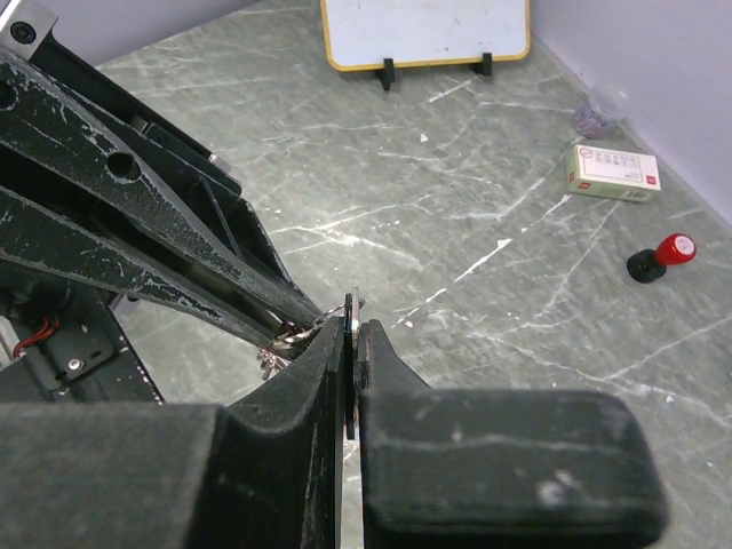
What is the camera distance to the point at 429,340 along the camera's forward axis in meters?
0.506

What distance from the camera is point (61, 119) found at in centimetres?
12.3

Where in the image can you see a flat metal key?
(352,307)

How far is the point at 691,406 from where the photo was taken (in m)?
0.517

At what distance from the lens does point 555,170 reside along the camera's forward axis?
615mm

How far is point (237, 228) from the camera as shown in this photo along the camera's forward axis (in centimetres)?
18.8

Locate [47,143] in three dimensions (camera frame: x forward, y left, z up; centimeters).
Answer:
(12.3, 9.1, 3.5)

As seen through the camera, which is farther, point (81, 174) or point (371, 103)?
point (371, 103)

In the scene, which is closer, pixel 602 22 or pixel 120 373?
pixel 120 373

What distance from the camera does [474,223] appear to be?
568mm

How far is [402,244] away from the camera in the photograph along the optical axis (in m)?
0.545

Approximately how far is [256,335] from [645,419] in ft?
1.701

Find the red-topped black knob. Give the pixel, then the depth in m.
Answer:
(660, 256), 0.527 m

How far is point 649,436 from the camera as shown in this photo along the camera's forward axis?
49.8 centimetres

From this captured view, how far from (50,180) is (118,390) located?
1.247 feet

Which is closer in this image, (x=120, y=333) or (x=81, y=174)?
(x=81, y=174)

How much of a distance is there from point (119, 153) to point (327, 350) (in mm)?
86

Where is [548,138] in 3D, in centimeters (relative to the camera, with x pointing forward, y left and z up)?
(63.4, -24.6, 18.7)

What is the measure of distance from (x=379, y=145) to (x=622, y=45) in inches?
14.82
